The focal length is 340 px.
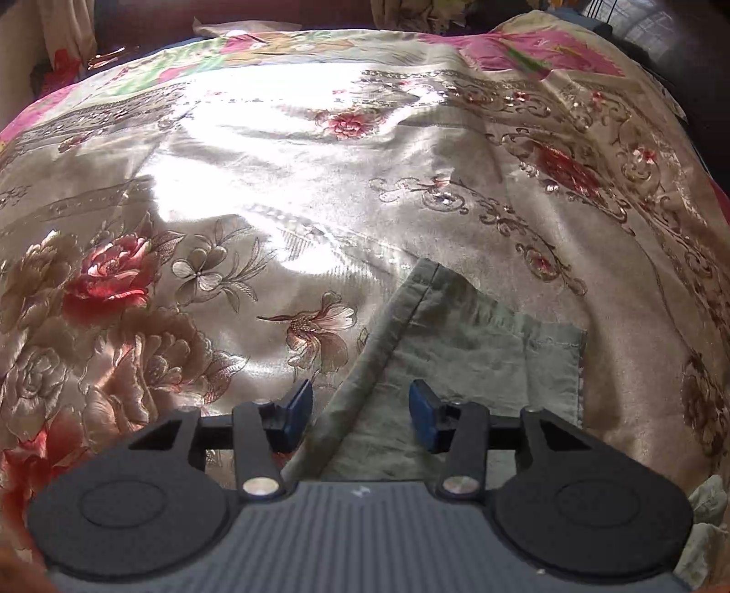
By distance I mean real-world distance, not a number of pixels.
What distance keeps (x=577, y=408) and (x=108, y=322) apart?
30.9cm

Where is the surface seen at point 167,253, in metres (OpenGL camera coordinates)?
(-0.145, 0.040, -0.221)

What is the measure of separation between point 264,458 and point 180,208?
25.4 cm

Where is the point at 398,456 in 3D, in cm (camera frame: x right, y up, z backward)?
(1.7, -6.7, -14.3)

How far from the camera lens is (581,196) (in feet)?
0.990

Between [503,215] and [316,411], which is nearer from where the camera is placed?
[316,411]

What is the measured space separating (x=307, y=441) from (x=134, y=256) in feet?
0.645

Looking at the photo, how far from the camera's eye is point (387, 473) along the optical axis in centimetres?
13.8

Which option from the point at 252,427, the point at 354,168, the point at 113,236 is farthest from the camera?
the point at 354,168

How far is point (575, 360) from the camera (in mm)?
192

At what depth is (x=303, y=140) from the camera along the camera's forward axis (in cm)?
32.1

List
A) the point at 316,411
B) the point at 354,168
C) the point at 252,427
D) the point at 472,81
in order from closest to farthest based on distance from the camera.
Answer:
the point at 252,427 < the point at 316,411 < the point at 354,168 < the point at 472,81

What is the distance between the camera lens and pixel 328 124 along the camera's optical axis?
0.342 metres

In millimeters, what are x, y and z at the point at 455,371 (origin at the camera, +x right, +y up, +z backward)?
(52, -36, -183)

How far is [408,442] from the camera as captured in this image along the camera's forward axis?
5.90 inches

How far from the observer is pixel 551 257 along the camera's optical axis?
252 mm

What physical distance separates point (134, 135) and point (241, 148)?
0.191 meters

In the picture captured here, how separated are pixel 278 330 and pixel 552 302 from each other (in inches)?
7.51

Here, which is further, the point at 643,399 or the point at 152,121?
the point at 152,121

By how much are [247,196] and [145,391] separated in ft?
0.573

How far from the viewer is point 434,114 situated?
36.2cm

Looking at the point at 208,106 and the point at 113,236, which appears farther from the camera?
the point at 208,106

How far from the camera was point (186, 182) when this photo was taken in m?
0.269
